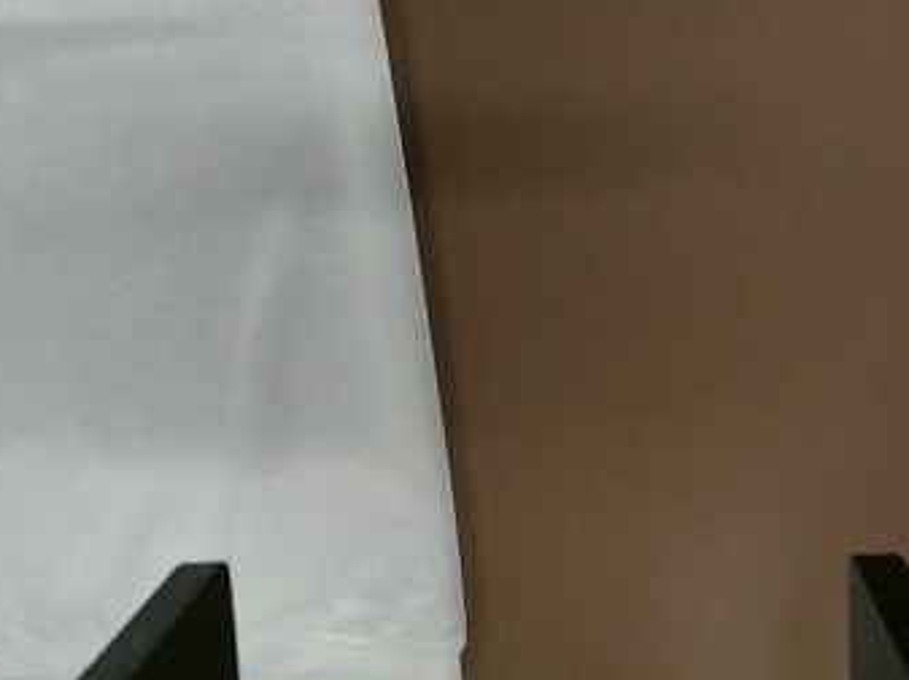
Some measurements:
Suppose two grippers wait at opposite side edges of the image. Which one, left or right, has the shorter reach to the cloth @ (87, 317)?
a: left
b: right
a
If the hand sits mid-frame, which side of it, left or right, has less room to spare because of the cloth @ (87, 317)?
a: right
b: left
b
